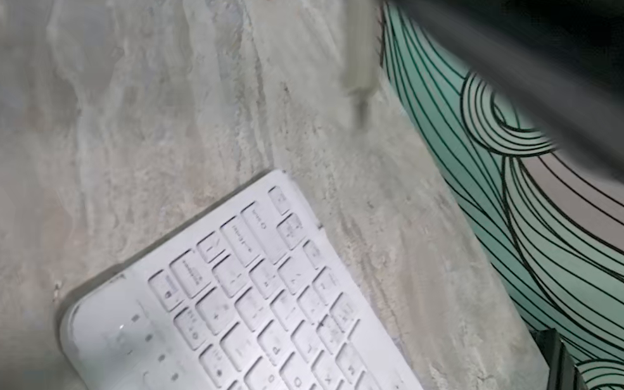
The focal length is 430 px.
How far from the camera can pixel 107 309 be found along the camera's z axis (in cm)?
13.3

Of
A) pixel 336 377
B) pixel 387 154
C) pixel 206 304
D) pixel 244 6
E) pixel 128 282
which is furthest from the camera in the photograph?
pixel 387 154

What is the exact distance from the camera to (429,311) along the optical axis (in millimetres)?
309

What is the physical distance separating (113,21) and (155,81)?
3.3 cm

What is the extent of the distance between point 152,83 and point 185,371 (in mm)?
130

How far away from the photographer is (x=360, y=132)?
353 millimetres

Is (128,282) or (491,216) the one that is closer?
(128,282)

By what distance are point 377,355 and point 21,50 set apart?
0.217m

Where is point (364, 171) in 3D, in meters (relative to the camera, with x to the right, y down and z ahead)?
(0.037, -0.015, 0.328)

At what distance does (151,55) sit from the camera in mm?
212

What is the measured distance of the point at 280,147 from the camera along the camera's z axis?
10.32 inches

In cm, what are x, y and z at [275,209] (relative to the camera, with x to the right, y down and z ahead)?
(-2.1, 0.8, 22.7)

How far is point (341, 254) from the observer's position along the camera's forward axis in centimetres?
25.9

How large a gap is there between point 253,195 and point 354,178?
111 mm

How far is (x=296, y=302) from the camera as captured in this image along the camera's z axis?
20.7 cm

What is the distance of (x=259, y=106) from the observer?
26.4 centimetres

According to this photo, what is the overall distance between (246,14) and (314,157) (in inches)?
4.19

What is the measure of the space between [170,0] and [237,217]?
12.9cm

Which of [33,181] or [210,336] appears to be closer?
[33,181]

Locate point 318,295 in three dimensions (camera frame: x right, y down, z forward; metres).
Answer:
(0.003, 0.050, 0.222)

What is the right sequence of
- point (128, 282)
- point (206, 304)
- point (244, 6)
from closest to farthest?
point (128, 282) < point (206, 304) < point (244, 6)

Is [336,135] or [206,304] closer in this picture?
[206,304]

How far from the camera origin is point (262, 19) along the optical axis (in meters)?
0.314
